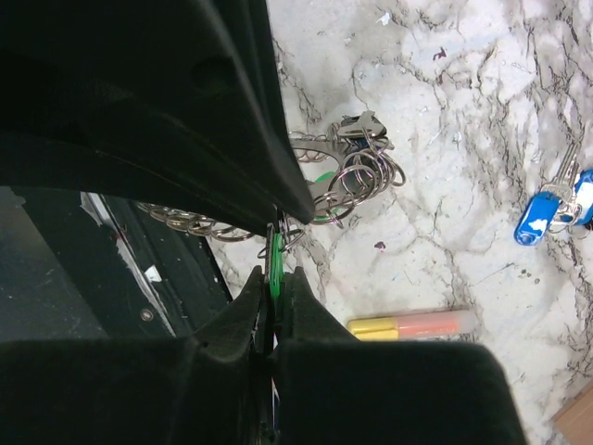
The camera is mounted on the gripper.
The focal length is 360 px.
> Determine the physical width of the small blue key at pixel 538,215. Use cm.
Maybe 2.4 centimeters.
> How far from the camera would you say the small blue key at pixel 538,215 is, in cm?
That's 29.8 centimeters.
> Estimate the actual length of the small blue key at pixel 538,215. Use cm.
around 4.8 centimeters
